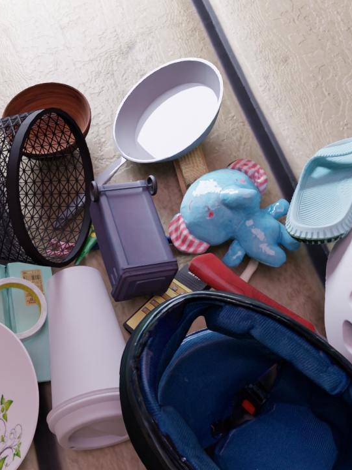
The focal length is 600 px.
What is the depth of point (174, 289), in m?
0.845
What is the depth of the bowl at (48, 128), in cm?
99.4
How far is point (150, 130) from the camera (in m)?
0.932
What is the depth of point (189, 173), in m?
0.932
